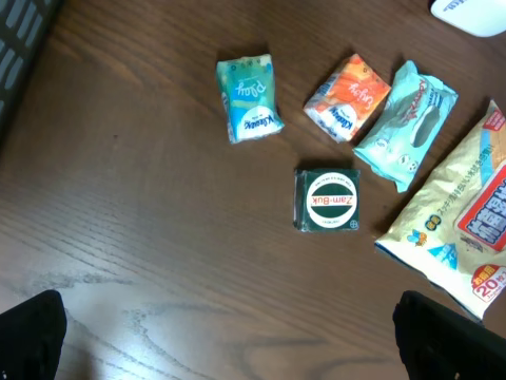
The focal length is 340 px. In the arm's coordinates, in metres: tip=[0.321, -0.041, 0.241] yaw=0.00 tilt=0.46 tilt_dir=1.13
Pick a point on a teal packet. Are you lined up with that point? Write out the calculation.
Teal packet: at (394, 147)
Where the gripper would land: (173, 214)
Offset right in the image ≈ 0.215 m
Offset up in the image ≈ 0.068 m
Image right, in the arm's axes = (cos(yaw), sin(yaw)) = (cos(0.00), sin(0.00)) = (1.000, 0.000)
Image up, in the arm's axes = (-sin(yaw), cos(yaw)) = (0.000, 1.000)
Move = offset right × image right + offset up × image up = 0.215 × (1.000, 0.000) + 0.068 × (0.000, 1.000) = (0.215, 0.068) m
Target = tip + move = (0.321, -0.041) + (0.215, 0.068) = (0.536, 0.027) m
Length of the move = √(0.215² + 0.068²) = 0.225 m
Lined up (within 0.02 m)? 0.225 ≥ 0.02, so no
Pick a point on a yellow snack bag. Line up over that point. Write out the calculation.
Yellow snack bag: at (469, 230)
Where the gripper would land: (173, 214)
Offset right in the image ≈ 0.293 m
Offset up in the image ≈ -0.015 m
Image right, in the arm's axes = (cos(yaw), sin(yaw)) = (cos(0.00), sin(0.00)) = (1.000, 0.000)
Image up, in the arm's axes = (-sin(yaw), cos(yaw)) = (0.000, 1.000)
Move = offset right × image right + offset up × image up = 0.293 × (1.000, 0.000) + (-0.015) × (0.000, 1.000) = (0.293, -0.015) m
Target = tip + move = (0.321, -0.041) + (0.293, -0.015) = (0.614, -0.056) m
Length of the move = √(0.293² + (-0.015)²) = 0.293 m
Lined up already (within 0.02 m)? 0.293 ≥ 0.02, so no
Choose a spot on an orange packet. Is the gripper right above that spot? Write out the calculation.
Orange packet: at (345, 100)
Where the gripper would land: (173, 214)
Offset right in the image ≈ 0.162 m
Offset up in the image ≈ 0.112 m
Image right, in the arm's axes = (cos(yaw), sin(yaw)) = (cos(0.00), sin(0.00)) = (1.000, 0.000)
Image up, in the arm's axes = (-sin(yaw), cos(yaw)) = (0.000, 1.000)
Move = offset right × image right + offset up × image up = 0.162 × (1.000, 0.000) + 0.112 × (0.000, 1.000) = (0.162, 0.112) m
Target = tip + move = (0.321, -0.041) + (0.162, 0.112) = (0.483, 0.071) m
Length of the move = √(0.162² + 0.112²) = 0.197 m
Lined up (within 0.02 m)? 0.197 ≥ 0.02, so no
